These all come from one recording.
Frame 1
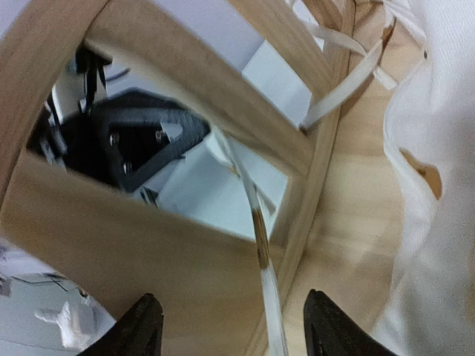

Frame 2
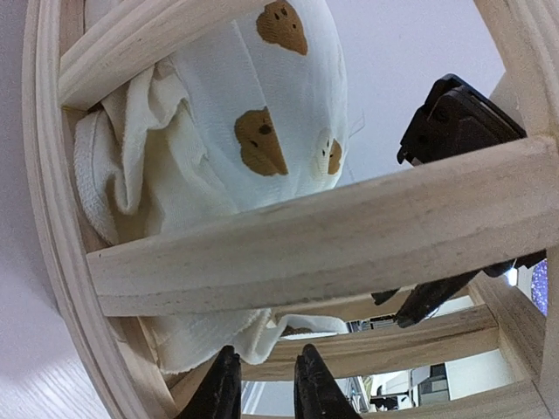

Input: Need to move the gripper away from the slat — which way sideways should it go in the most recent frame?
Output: left
